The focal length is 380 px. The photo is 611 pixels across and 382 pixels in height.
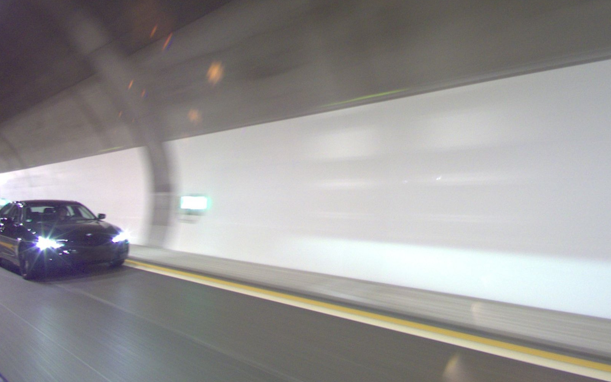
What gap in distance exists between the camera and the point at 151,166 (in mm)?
11466

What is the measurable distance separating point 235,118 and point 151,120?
3.42 m

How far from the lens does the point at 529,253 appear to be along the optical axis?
16.9ft

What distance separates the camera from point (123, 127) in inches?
460

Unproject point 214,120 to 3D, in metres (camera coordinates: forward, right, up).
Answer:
(9.09, -2.21, 1.64)

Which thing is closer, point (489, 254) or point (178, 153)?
point (489, 254)

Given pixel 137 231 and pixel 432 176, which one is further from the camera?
pixel 137 231

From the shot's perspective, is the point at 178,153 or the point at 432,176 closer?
the point at 432,176

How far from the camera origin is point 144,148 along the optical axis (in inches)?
449

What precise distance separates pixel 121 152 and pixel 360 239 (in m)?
9.23

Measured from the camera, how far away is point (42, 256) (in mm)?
8327

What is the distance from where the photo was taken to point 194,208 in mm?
10006

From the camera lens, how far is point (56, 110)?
1353 centimetres

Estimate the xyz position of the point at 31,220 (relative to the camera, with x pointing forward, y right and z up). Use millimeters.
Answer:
(9121, -6724, -694)

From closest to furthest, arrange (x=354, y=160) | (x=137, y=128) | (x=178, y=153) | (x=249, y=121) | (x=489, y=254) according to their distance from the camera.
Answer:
(x=489, y=254)
(x=354, y=160)
(x=249, y=121)
(x=178, y=153)
(x=137, y=128)

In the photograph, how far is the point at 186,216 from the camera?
1035 centimetres

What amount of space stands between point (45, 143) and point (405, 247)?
1636 centimetres

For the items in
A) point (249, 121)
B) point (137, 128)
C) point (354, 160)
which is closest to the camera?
point (354, 160)

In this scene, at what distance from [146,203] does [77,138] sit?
15.4 feet

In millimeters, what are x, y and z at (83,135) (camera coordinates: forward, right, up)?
(13631, -8117, 1964)

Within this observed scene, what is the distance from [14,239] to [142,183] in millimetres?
4305

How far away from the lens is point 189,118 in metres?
9.60

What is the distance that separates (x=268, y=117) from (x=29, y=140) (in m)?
14.8
